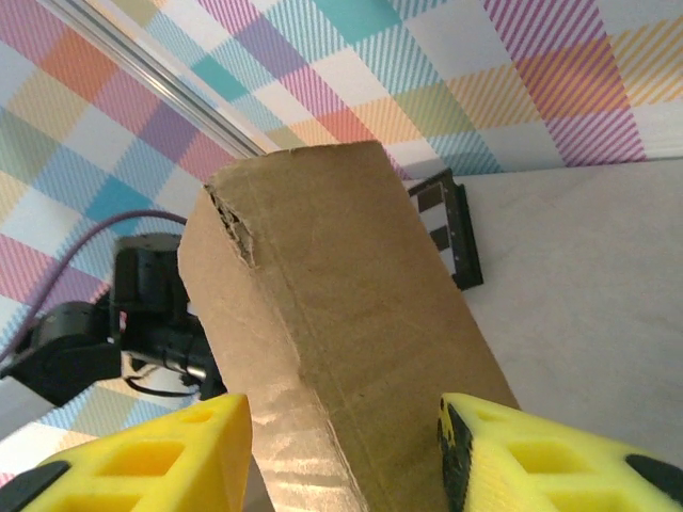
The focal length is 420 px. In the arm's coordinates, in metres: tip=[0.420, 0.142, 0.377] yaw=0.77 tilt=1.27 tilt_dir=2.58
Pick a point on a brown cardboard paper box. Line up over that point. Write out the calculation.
Brown cardboard paper box: at (335, 317)
Where the gripper would land: (343, 415)
Error right in the image ≈ 0.004 m
Error up in the image ≈ 0.020 m
Image right, in the arm's axes = (cos(yaw), sin(yaw)) = (cos(0.77), sin(0.77)) = (0.718, 0.696)
Image up, in the arm's axes = (-sin(yaw), cos(yaw)) = (-0.696, 0.718)
Move = error right × image right + error up × image up = 0.004 × (0.718, 0.696) + 0.020 × (-0.696, 0.718) = (-0.011, 0.017) m
Goal = tip + move = (0.420, 0.142) + (-0.011, 0.017) = (0.409, 0.159) m
Distance to move = √((-0.011)² + 0.017²) = 0.02025 m
Lined up before the move (within 0.02 m)? 0.02025 ≥ 0.02, so no
